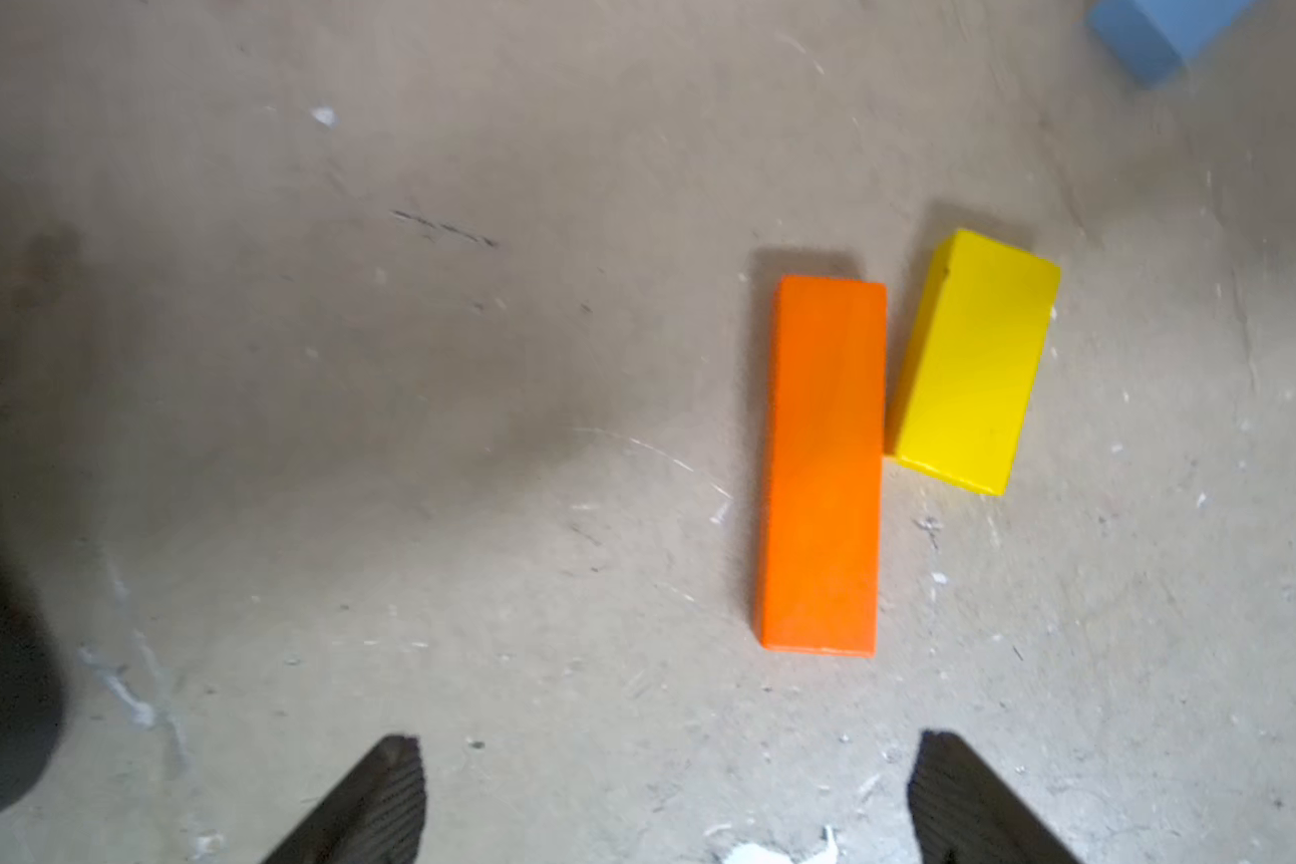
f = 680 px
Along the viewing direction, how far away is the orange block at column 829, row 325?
17.6 centimeters or so.
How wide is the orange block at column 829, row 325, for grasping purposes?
It's about 2.9 centimeters across.
